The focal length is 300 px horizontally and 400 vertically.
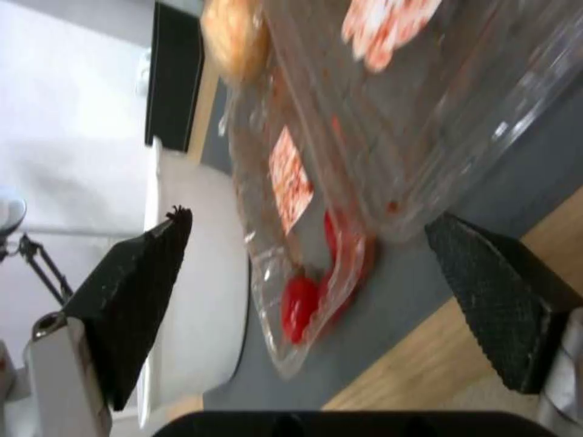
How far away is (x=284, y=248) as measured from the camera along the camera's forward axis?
0.222 m

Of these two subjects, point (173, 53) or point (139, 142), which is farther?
point (139, 142)

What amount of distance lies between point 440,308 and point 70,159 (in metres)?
0.950

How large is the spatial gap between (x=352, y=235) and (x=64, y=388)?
0.413 ft

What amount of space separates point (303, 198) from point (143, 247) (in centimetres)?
13.5

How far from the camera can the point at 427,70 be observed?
141 mm

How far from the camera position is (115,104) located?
0.737 metres

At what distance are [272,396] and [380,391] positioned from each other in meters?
0.140

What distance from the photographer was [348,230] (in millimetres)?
157

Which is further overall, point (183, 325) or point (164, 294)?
point (183, 325)

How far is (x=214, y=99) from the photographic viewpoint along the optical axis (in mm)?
496

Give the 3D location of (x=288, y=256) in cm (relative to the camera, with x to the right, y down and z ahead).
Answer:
(-0.3, 2.3, 21.9)

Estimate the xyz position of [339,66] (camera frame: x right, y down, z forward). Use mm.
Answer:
(31, -73, 193)

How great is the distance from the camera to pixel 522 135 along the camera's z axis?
107 millimetres

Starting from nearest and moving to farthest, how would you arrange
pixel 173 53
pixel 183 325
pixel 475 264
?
pixel 475 264 < pixel 183 325 < pixel 173 53

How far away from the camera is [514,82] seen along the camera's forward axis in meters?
0.110

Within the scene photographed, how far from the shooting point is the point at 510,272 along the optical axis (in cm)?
8.1

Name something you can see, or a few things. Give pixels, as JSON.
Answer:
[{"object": "tray", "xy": [340, 182]}]
